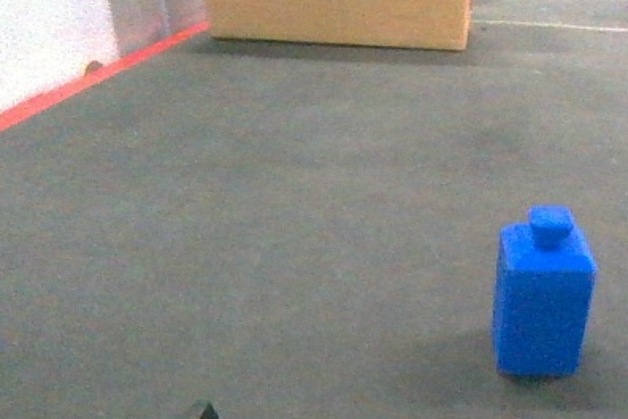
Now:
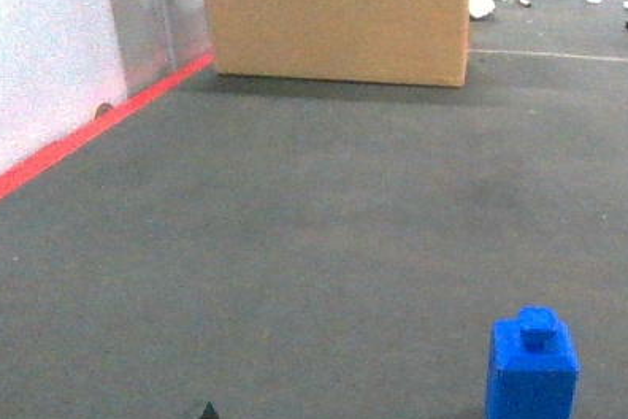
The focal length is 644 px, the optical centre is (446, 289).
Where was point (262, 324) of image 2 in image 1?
[252, 253]
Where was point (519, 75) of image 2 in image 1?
[522, 41]
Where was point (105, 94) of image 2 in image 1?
[95, 52]
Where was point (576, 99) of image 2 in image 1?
[581, 62]
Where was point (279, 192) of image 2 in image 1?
[274, 138]
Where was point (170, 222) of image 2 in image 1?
[158, 163]
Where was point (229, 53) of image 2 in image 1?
[224, 15]
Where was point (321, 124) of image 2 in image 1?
[318, 81]
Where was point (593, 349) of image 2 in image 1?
[607, 277]
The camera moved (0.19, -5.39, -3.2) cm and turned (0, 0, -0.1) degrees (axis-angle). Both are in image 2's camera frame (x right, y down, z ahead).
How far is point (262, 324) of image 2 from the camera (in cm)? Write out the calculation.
In image 1: (252, 253)
Lens distortion: small
Corrected for the turn = (252, 253) rotated by (0, 0, 0.1) degrees = (252, 253)
Disparity in y = 253 - 324 = -71 px
Pixels from centre = 253 - 289 = -36 px
Depth = (focal length * move down - pixels from centre * move ahead) / disparity = (644 * (-5.39) - (-36) * (-3.2)) / (-71) = (-3471.16 - 115.2) / (-71) = -3586.36 / (-71) = 50.5 cm
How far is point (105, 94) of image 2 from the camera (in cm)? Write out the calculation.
In image 1: (95, 52)
Lens distortion: small
Corrected for the turn = (95, 52) rotated by (0, 0, 0.1) degrees = (95, 51)
Disparity in y = 51 - 94 = -43 px
Pixels from centre = 51 - 289 = -238 px
Depth = (focal length * move down - pixels from centre * move ahead) / disparity = (644 * (-5.39) - (-238) * (-3.2)) / (-43) = (-3471.16 - 761.6) / (-43) = -4232.76 / (-43) = 98.4 cm
